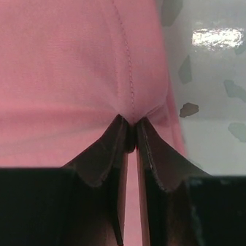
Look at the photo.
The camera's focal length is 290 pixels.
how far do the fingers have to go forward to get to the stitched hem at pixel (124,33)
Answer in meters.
0.019
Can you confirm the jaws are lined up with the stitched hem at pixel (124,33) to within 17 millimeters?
no
